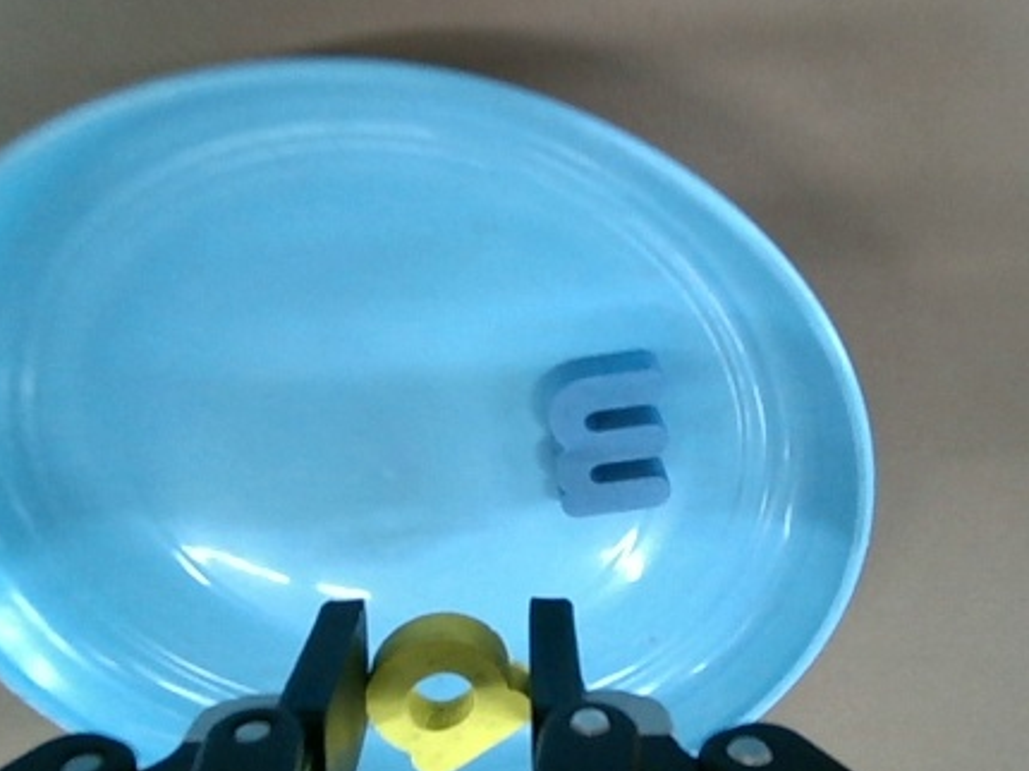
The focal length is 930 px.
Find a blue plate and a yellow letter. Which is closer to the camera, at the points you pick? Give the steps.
Blue plate: at (92, 410), depth ≈ 19.4 cm
Yellow letter: at (443, 693), depth ≈ 15.4 cm
Comparison: 15.4 < 19.4
Answer: yellow letter
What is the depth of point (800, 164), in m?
0.171
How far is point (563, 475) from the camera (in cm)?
19.6
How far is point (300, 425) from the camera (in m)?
0.196
